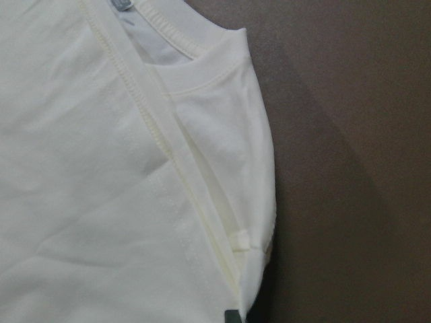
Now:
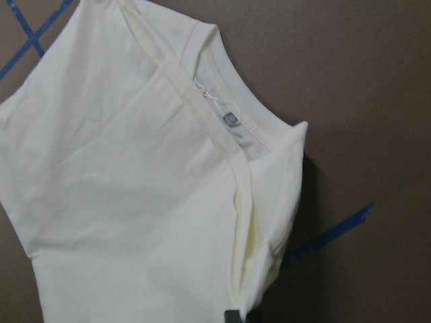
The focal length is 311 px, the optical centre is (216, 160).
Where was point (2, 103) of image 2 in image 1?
out of view
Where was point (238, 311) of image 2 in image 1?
moved
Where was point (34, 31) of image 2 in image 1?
out of view
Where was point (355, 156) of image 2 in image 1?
out of view
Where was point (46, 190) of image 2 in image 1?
out of view
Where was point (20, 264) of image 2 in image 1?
out of view
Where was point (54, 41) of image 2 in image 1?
out of view
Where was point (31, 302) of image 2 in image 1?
out of view
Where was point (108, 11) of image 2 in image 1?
out of view
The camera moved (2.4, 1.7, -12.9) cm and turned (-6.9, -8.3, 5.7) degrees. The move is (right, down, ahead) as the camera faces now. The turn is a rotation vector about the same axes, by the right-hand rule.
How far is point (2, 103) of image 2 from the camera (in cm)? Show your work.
In image 1: out of view, so can't triangulate
Depth by eye: about 41.6 cm
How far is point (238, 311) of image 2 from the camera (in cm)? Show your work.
In image 1: it moved, so can't triangulate
Depth by eye: about 17.3 cm
